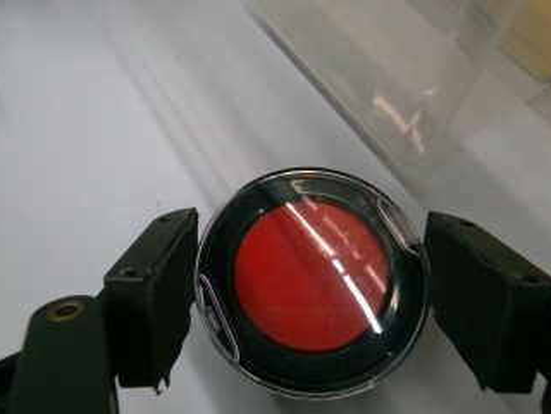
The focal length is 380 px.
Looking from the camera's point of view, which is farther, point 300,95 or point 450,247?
point 300,95

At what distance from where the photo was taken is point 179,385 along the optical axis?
0.116 m

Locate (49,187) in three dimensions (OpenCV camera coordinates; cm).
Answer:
(-8.9, -0.8, 14.6)

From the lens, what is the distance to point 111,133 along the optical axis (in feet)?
0.511

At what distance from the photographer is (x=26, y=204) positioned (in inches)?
5.66

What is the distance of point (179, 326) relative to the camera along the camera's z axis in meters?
0.079

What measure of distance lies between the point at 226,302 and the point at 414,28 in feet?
0.513

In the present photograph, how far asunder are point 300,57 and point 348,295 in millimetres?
121

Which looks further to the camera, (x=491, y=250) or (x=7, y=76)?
(x=7, y=76)

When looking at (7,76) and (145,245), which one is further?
(7,76)

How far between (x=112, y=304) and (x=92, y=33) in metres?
0.166

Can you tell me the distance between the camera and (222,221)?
92 millimetres

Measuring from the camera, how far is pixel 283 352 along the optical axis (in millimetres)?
81

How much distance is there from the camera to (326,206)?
0.092 m

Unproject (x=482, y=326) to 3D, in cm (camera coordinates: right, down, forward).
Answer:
(4.0, 2.3, 7.1)

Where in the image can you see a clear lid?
[314, 280]

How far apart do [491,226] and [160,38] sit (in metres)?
0.164

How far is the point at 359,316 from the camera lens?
8.3cm
